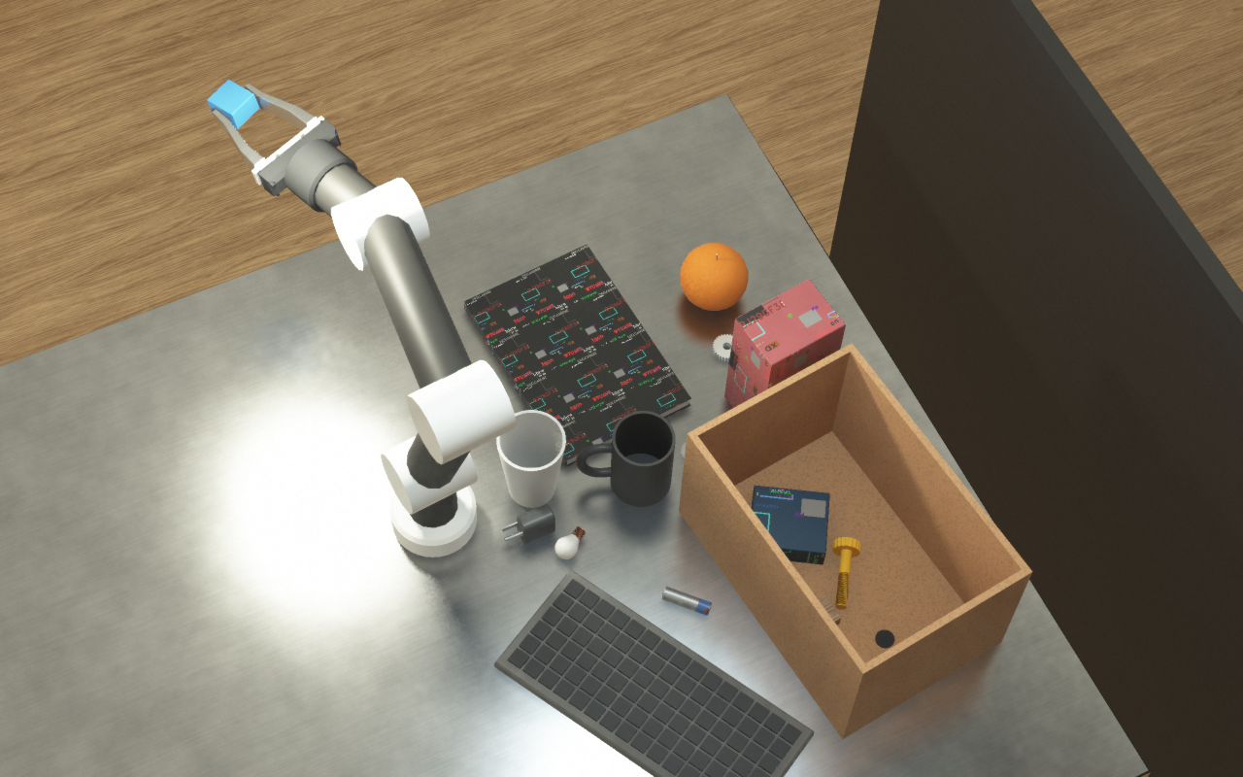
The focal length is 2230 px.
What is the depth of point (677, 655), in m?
2.254
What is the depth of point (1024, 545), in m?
2.851
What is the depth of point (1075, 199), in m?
2.366
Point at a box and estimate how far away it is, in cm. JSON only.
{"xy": [794, 521], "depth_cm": 231.7}
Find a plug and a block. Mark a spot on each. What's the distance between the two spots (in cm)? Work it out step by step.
Plug: at (533, 524), depth ≈ 230.1 cm
Block: at (234, 103), depth ≈ 229.2 cm
Gap in the image plane ≈ 53.1 cm
Depth gap = 230.1 − 229.2 = 0.9 cm
Distance = √(gap in the image plane² + depth gap²) = √(53.1² + 0.9²) = 53.1 cm
